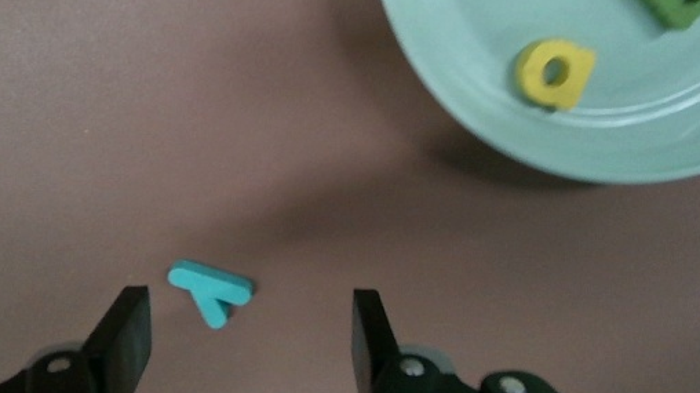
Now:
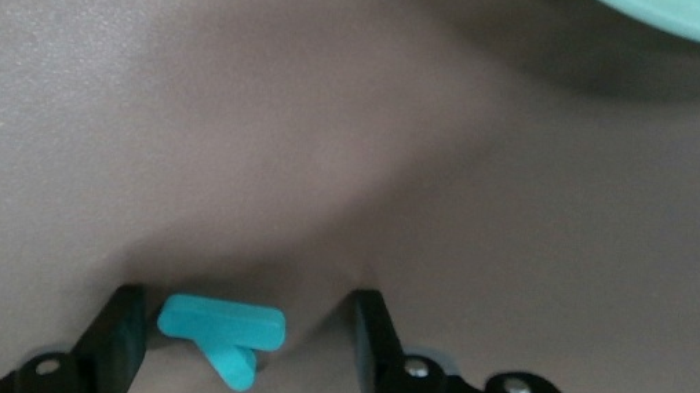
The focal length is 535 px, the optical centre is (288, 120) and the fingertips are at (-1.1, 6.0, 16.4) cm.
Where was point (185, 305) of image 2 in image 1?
[186, 267]
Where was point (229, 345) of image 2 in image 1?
[212, 298]
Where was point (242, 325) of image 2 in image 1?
[223, 286]
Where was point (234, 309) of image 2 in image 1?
[219, 275]
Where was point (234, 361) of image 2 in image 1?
[214, 309]
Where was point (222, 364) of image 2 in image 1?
[205, 309]
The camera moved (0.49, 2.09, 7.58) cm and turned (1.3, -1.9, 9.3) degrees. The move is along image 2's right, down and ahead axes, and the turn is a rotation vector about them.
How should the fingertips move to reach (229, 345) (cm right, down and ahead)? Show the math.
Same point in image 1: (212, 298)
Lens distortion: small
Without the rotation = (212, 298) rotated by (-1.3, 1.9, -9.3) degrees = (260, 320)
Shift in x = 260 - 229 = 31 px
Pixels from centre = 260 - 288 = -28 px
Depth = (focal length * move right - pixels from centre * move ahead) / shift = (535 * 0.49 - (-28) * 7.58) / 31 = (262.15 - (-212.24)) / 31 = 474.39 / 31 = 15.3 cm
Right of the camera = (x - centre x) * depth / focal length = (229 - 288) * 15.3 / 535 = -1.7 cm
Down from the camera = (y - centre y) * depth / focal length = (345 - 120) * 15.3 / 535 = 6.4 cm
From the fingertips = (right, down, depth) - fingertips = (-1.7, 6.4, 15.3) - (-1.1, 6.0, 16.4) = (-0.6, 0.4, -1.1) cm
Between the fingers? yes
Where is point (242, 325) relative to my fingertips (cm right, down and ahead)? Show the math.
Same point in image 1: (223, 286)
Lens distortion: small
Without the rotation = (223, 286) rotated by (-1.3, 1.9, -9.3) degrees = (269, 306)
Shift in x = 269 - 242 = 27 px
Pixels from centre = 269 - 288 = -19 px
Depth = (focal length * move right - pixels from centre * move ahead) / shift = (535 * 0.49 - (-19) * 7.58) / 27 = (262.15 - (-144.02)) / 27 = 406.17 / 27 = 15.0 cm
Right of the camera = (x - centre x) * depth / focal length = (242 - 288) * 15.0 / 535 = -1.3 cm
Down from the camera = (y - centre y) * depth / focal length = (325 - 120) * 15.0 / 535 = 5.7 cm
From the fingertips = (right, down, depth) - fingertips = (-1.3, 5.7, 15.0) - (-1.1, 6.0, 16.4) = (-0.2, -0.3, -1.4) cm
Between the fingers? yes
